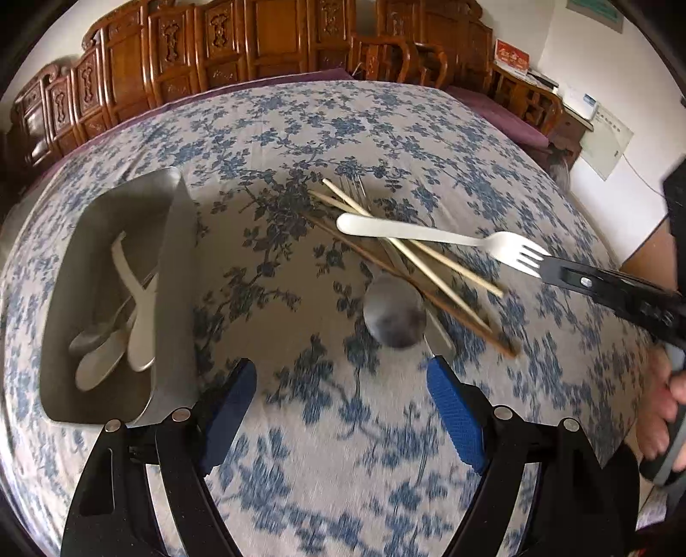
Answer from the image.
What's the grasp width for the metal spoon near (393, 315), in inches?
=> ~1.7 inches
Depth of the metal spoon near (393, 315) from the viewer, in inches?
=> ~6.8 inches
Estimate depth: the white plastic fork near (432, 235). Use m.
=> ~0.166 metres
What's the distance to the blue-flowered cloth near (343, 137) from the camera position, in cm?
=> ~30.7 centimetres
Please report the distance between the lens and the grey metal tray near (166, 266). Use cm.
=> ~13.4 centimetres
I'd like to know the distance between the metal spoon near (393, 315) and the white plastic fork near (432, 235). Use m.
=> ~0.060 metres
